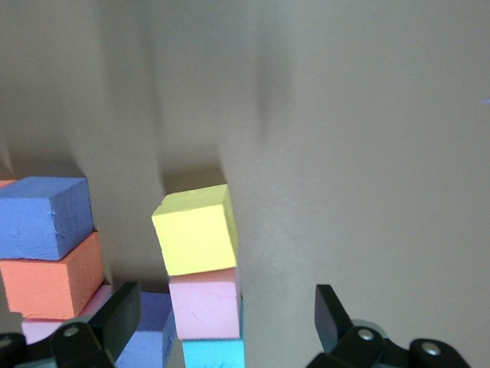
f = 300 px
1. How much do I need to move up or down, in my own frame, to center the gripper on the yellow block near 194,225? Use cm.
2.5 up
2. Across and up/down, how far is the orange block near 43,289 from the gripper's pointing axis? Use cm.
17.4 to the left, 3.8 down
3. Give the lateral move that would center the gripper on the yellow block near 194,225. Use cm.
3.2 to the left
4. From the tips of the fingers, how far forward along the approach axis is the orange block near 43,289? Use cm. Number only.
9.7
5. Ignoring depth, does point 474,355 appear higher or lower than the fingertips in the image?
lower
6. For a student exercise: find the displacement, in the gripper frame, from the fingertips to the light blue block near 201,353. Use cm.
3.0 to the left, 9.2 down, 8.9 forward
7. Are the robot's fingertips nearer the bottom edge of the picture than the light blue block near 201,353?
no
